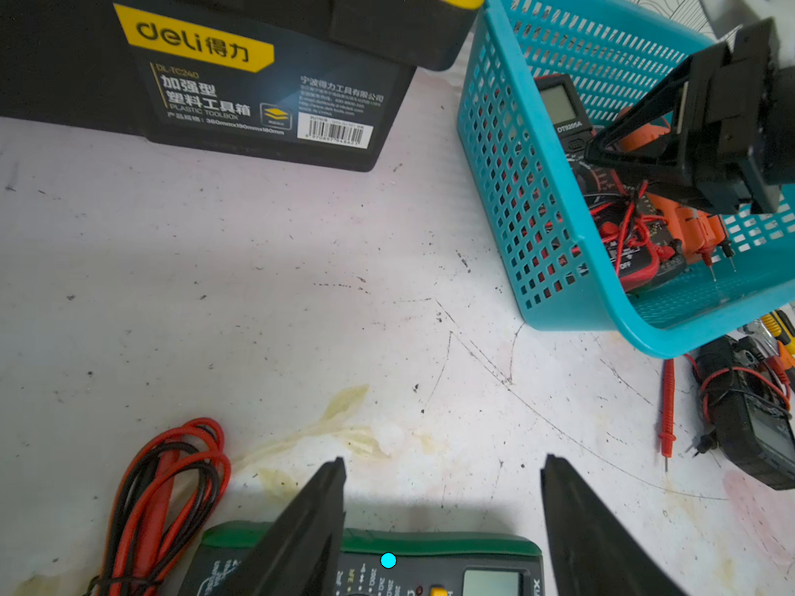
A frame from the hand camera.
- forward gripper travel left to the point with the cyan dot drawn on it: 0.8 inches.
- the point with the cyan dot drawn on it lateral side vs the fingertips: Left.
